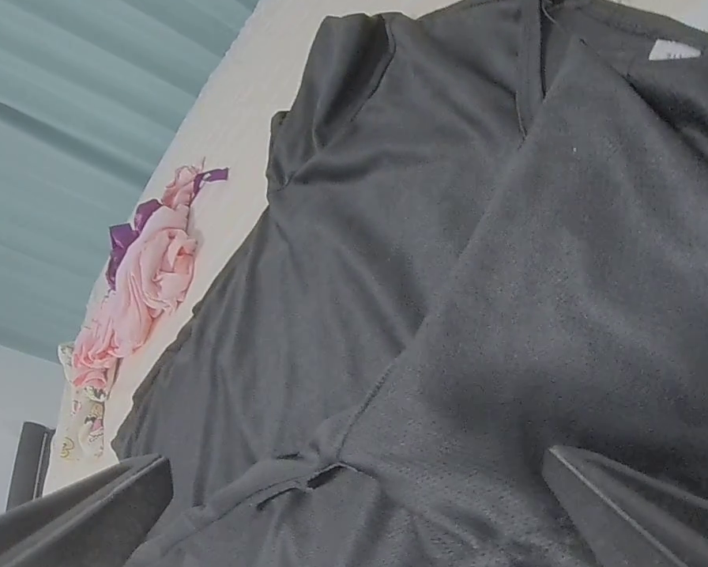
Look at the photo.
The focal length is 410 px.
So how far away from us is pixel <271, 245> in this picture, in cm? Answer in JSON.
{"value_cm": 29.9}
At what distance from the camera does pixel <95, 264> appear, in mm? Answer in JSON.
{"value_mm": 1866}
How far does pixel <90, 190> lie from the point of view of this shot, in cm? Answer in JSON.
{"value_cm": 160.8}
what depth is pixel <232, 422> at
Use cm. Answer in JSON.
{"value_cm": 25.6}
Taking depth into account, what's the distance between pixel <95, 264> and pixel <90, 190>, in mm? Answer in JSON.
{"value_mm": 431}
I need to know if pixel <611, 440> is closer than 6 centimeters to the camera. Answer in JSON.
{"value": false}
